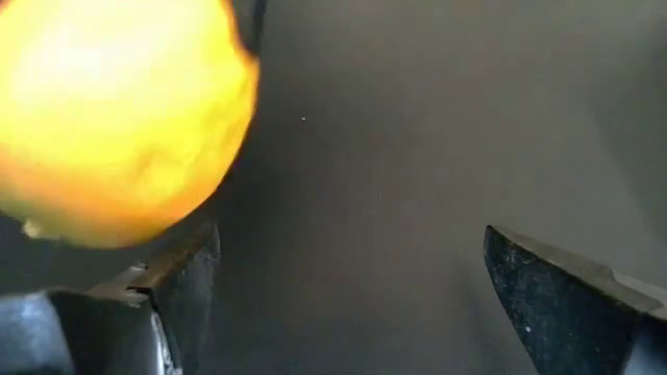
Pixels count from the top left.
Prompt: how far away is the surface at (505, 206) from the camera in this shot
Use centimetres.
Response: 13.9

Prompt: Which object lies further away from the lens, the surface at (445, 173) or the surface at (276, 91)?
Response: surface at (276, 91)

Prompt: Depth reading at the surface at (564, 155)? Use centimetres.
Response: 14.7

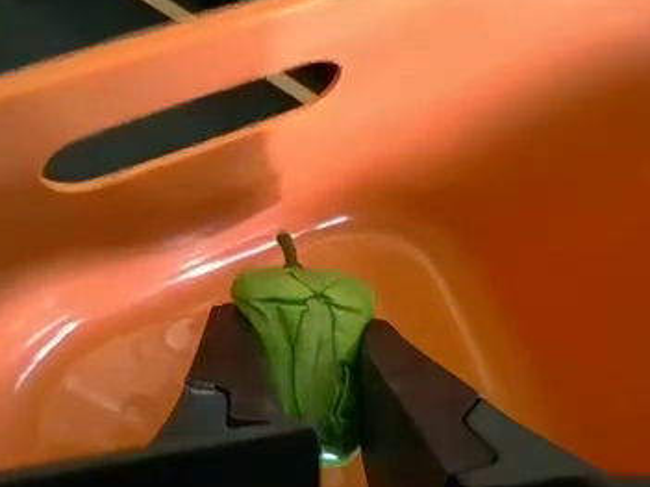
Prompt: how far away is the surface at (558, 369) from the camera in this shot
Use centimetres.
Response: 14.3

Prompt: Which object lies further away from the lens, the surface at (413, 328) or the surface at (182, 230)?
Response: surface at (413, 328)

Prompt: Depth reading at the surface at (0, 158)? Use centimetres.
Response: 8.0

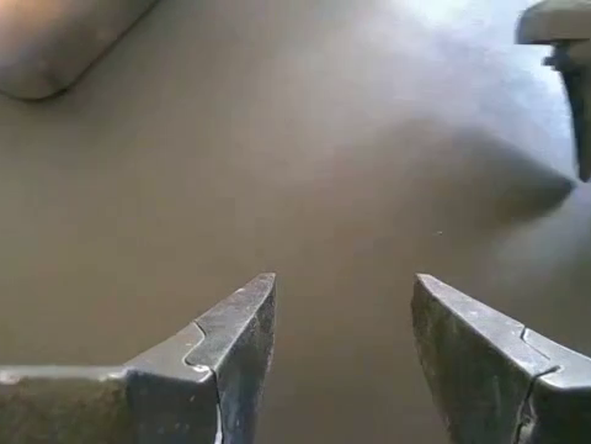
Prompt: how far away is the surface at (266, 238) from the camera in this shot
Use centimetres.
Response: 21.9

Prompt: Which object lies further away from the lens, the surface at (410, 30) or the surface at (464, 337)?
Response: surface at (410, 30)

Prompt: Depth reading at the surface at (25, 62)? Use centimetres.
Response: 20.4

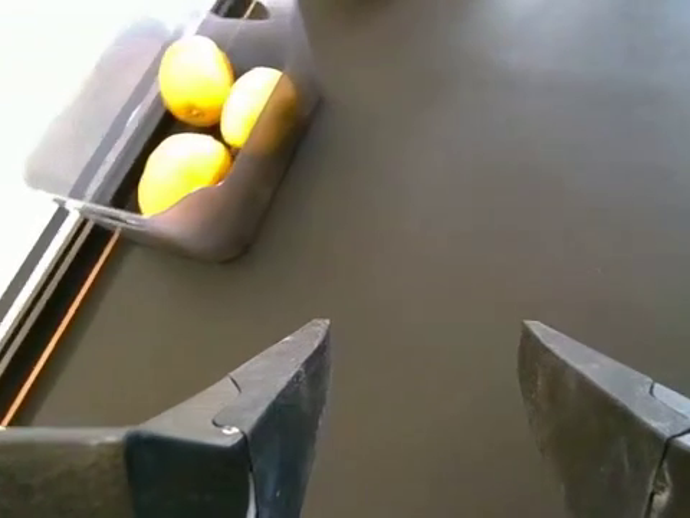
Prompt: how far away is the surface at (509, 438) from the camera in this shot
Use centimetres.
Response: 23.6

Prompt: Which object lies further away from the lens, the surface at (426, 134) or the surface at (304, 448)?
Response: surface at (426, 134)

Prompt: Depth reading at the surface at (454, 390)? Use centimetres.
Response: 25.5

